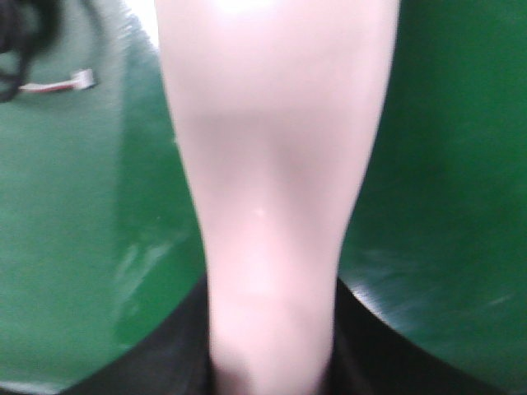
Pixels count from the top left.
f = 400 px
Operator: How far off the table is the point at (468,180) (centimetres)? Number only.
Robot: 0.0
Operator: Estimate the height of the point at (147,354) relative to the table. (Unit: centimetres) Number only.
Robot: 10.7
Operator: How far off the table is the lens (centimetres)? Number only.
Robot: 16.6
